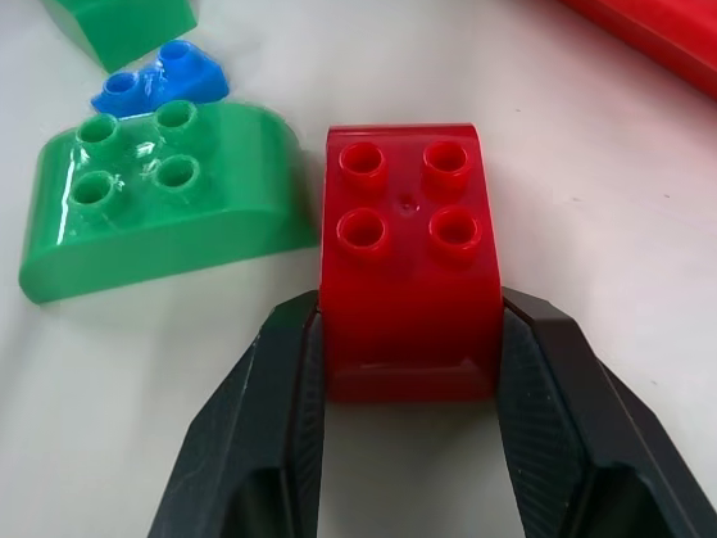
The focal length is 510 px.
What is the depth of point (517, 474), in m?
0.07
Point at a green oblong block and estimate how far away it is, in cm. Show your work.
Pixel: (159, 197)
Edge pixels: (30, 217), (298, 160)
Size in the image = √((298 - 30)² + (217 - 160)²) = 274 px
True size ≈ 5.4 cm
Depth = focal length × true size / size in the image = 510 × 5.4 / 274 = 10.1 cm
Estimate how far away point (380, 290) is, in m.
0.08
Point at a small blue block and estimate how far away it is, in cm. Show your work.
Pixel: (164, 76)
Edge pixels: (101, 87), (219, 66)
Size in the image = √((219 - 101)² + (87 - 66)²) = 120 px
True size ≈ 2.8 cm
Depth = focal length × true size / size in the image = 510 × 2.8 / 120 = 11.9 cm
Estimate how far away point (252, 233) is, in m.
0.10
